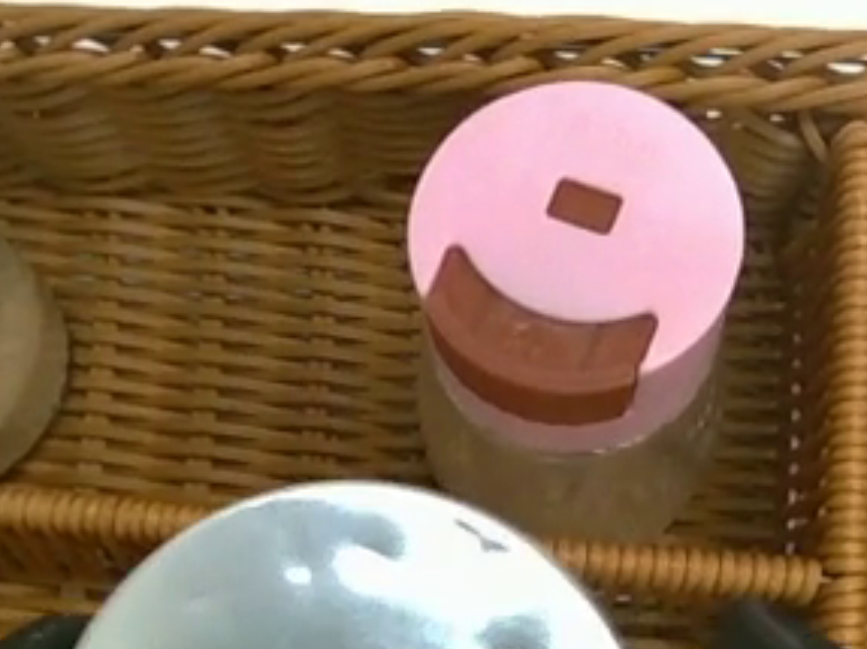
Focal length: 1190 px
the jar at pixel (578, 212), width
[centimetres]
4.1 cm.
